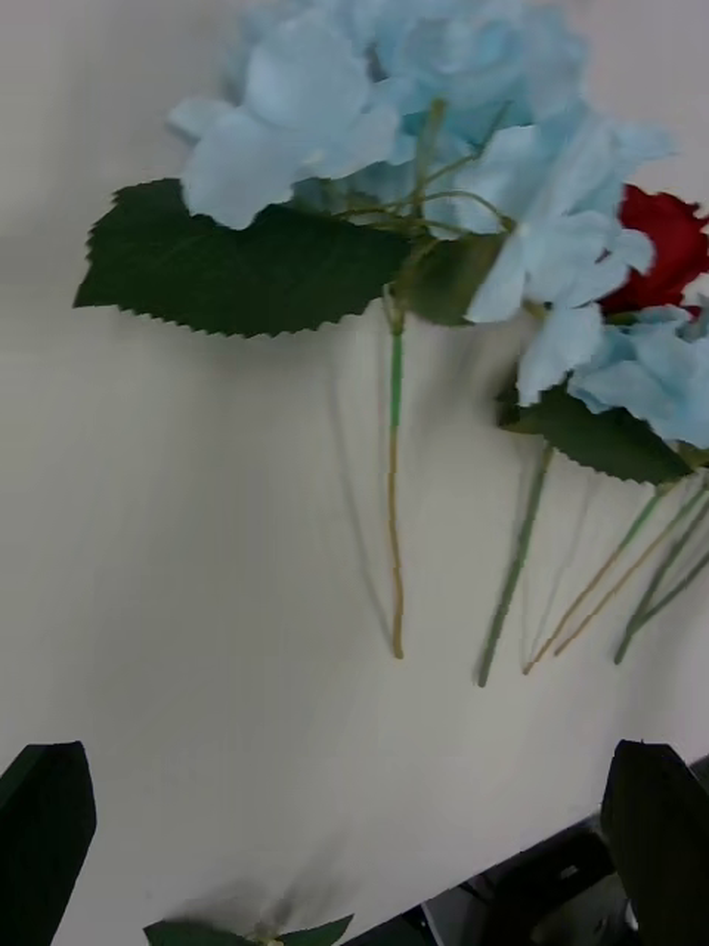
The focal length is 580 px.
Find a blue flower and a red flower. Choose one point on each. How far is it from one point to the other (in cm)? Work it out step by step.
Blue flower: at (663, 370), depth ≈ 27.5 cm
Red flower: at (680, 247), depth ≈ 26.7 cm
Gap in the image plane ≈ 5.6 cm
Depth gap = 27.5 - 26.7 = 0.8 cm
Total distance = √(gap in the image plane² + depth gap²) = √(5.6² + 0.8²) = 5.7 cm
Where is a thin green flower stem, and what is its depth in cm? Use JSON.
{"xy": [687, 507], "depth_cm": 47.2}
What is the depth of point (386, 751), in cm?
37.6
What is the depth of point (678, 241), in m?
0.27
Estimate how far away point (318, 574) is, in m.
0.30
